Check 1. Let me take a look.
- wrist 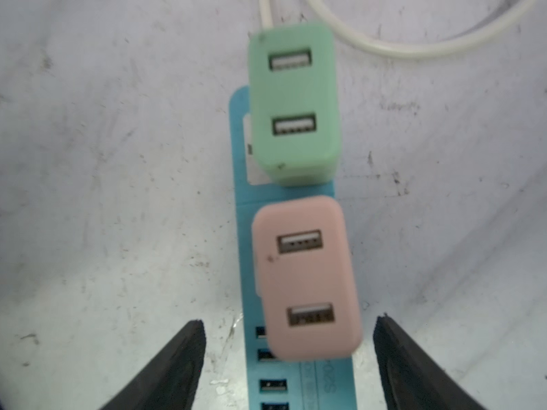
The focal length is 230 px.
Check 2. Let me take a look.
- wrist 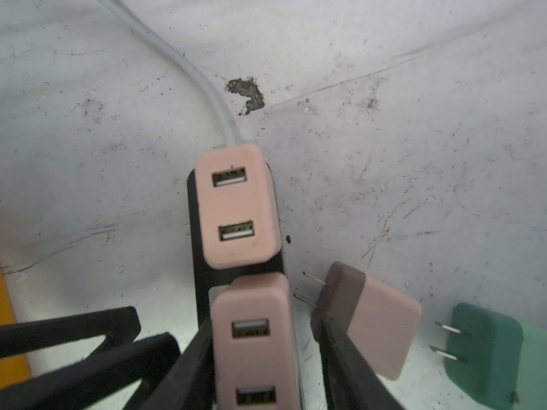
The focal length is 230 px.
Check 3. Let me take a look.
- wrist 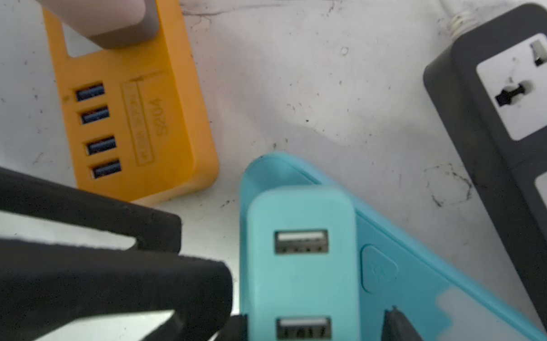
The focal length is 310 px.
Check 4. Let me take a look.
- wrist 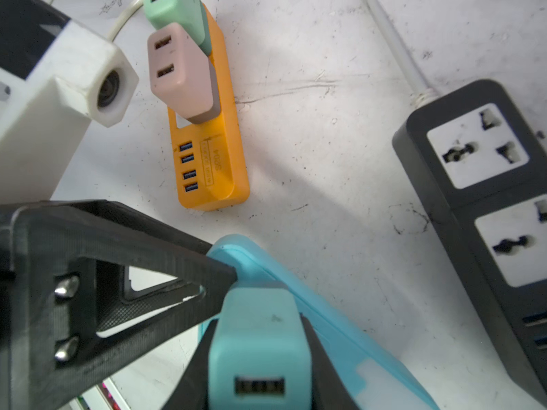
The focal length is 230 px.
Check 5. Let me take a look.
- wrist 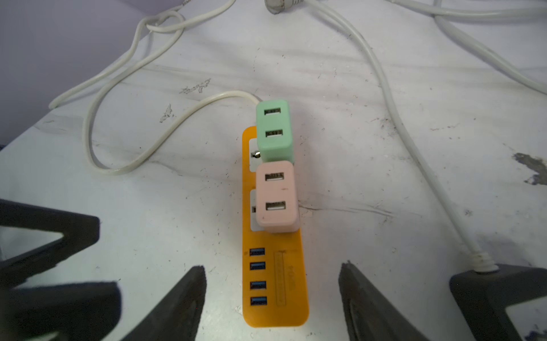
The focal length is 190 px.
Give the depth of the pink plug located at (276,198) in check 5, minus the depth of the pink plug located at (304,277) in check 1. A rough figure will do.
2 inches
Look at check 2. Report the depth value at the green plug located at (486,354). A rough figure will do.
Around 5 inches
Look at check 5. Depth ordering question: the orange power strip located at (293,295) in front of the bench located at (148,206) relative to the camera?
Yes
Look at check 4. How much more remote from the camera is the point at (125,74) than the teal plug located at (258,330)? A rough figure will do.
Around 2 inches
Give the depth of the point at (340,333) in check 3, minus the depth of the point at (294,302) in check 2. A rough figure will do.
-3 inches
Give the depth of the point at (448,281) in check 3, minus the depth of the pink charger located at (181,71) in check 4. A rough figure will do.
-1 inch
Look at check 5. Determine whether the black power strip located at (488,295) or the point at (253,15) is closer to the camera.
The black power strip located at (488,295)
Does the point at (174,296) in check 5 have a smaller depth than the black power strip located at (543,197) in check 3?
Yes
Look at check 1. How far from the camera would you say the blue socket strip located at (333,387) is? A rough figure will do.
Around 4 inches
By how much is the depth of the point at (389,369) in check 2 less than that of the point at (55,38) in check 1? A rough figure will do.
2 inches
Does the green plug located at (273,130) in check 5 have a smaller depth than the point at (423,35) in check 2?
Yes
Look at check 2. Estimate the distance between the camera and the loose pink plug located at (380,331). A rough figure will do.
Around 5 inches
